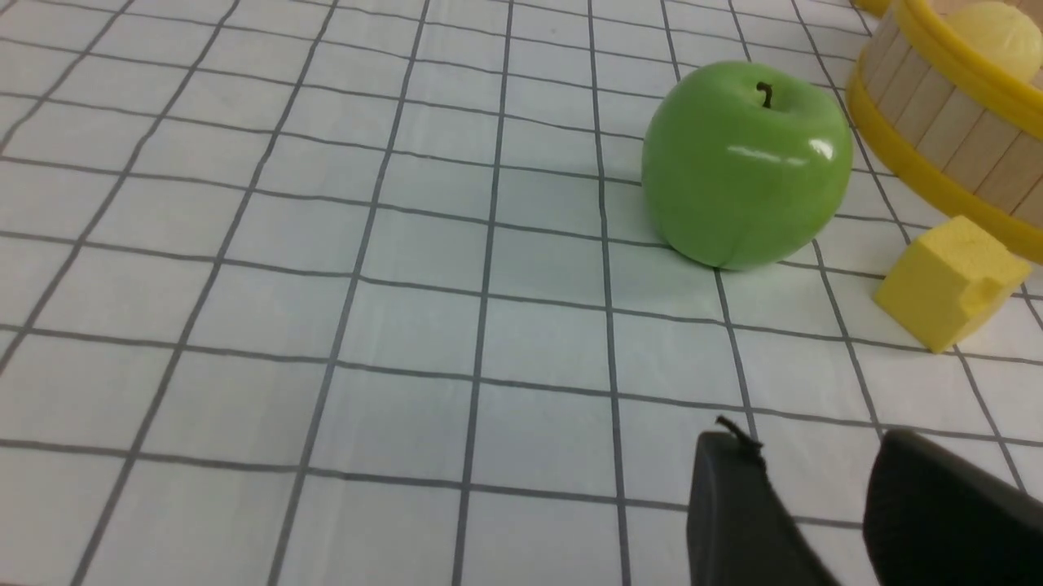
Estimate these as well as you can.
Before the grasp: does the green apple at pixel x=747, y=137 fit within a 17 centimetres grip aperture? yes
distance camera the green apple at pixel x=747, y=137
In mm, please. 262 millimetres
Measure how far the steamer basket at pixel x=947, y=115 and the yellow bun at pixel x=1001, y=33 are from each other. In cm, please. 6.9 centimetres
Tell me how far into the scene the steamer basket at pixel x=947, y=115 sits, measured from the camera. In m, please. 0.351 metres
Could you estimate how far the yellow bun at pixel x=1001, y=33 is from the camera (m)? 0.376 metres
